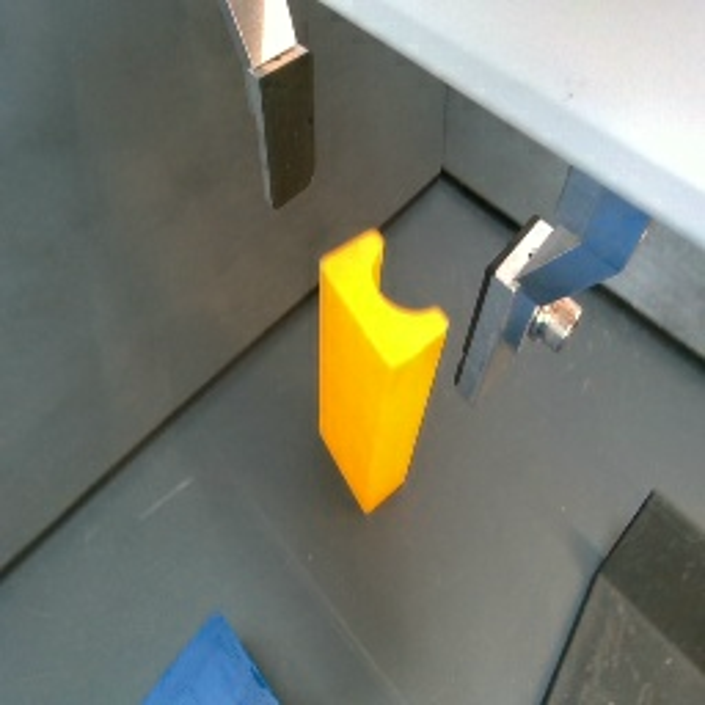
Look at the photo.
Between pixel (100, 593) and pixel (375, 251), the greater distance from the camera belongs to pixel (100, 593).
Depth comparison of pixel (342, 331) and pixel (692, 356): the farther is pixel (692, 356).
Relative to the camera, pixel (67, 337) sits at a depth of 21.2 cm.
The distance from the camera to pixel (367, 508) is 22.6 cm.
